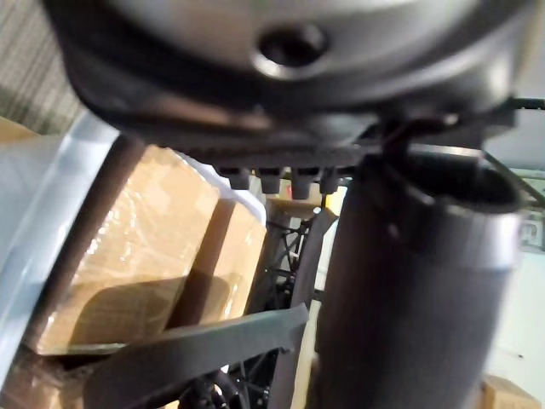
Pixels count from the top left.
camera proximity the spot at pixel (191, 337) vs the spot at pixel (226, 155):
the spot at pixel (226, 155)
camera proximity the spot at pixel (416, 319) vs the spot at pixel (117, 384):
the spot at pixel (416, 319)
sensor-to-spot at pixel (169, 389) distance:
16 centimeters
distance camera to the spot at pixel (194, 373):
17 centimeters
distance from camera to the spot at pixel (95, 393):
15 centimeters
real distance the spot at pixel (194, 373) to the spot at pixel (95, 393):
5 centimeters
real distance the spot at pixel (117, 384) to the spot at pixel (191, 337):
4 centimeters
